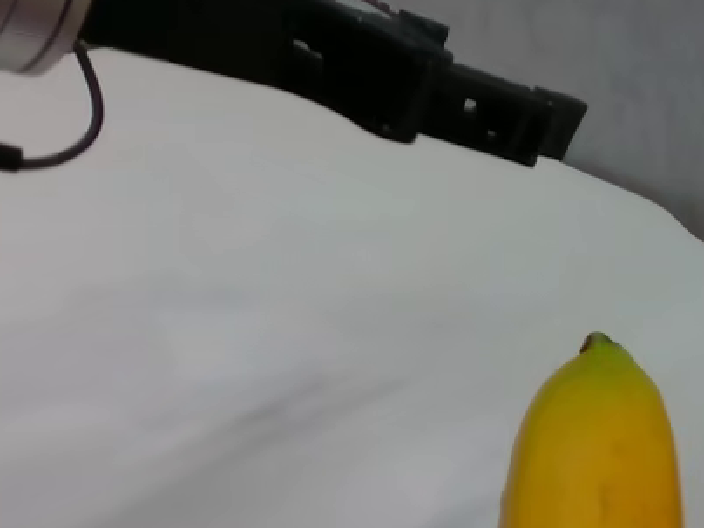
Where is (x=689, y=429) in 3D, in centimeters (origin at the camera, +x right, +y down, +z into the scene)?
(13.5, 6.6, 42.7)

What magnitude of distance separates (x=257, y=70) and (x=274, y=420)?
19.5 cm

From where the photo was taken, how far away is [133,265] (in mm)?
491

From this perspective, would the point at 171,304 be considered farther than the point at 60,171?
No

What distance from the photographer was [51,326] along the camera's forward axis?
442 mm

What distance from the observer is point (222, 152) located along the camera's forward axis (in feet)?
2.010

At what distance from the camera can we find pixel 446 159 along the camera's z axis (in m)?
0.642

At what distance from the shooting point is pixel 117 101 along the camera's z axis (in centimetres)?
66.2

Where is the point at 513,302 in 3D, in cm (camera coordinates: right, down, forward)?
(7.6, 1.8, 50.0)

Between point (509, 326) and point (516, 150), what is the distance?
22.8 cm

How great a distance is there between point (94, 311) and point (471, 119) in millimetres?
250

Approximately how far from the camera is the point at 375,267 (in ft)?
1.688

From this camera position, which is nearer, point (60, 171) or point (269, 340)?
point (269, 340)

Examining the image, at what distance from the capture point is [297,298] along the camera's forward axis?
1.577ft

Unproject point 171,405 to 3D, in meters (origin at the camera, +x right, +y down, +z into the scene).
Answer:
(-0.069, 0.054, 0.404)

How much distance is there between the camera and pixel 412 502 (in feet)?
1.221

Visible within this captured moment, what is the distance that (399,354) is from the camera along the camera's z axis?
0.450m

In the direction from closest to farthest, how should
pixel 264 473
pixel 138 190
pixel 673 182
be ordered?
1. pixel 264 473
2. pixel 138 190
3. pixel 673 182

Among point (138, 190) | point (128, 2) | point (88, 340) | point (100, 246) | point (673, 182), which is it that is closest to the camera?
point (128, 2)

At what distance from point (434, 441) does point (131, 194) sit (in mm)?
235

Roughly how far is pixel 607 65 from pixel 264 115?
214 millimetres

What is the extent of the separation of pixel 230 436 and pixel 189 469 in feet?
0.076

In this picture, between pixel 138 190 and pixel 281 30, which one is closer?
pixel 281 30
